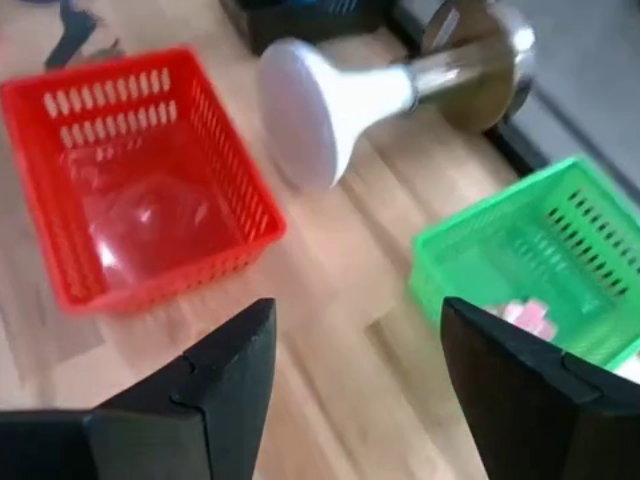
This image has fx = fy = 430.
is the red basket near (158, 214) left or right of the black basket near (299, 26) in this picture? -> left
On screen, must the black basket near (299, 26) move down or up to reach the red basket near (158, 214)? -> down
